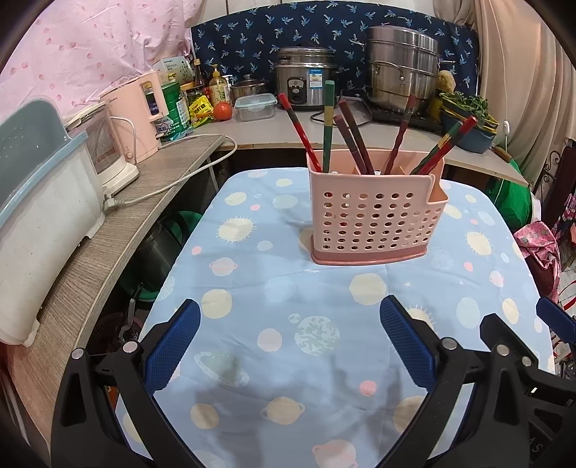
Where along the depth axis is pixel [363, 71], counting from the camera in centimeters?
81.3 centimeters
Please estimate how far the worktop at pixel [252, 288] lies from the pink perforated utensil basket at pixel [374, 220]. Report lengths in centimeters.
18.2 centimeters
Could you check which is nearer to the camera, the worktop at pixel [252, 288] or the pink perforated utensil basket at pixel [374, 220]?
The pink perforated utensil basket
Of pixel [460, 340] and pixel [128, 318], which lies nearer to the camera?
Pixel [460, 340]
Camera distance of pixel [337, 63] in centimeters?
80.0 centimeters
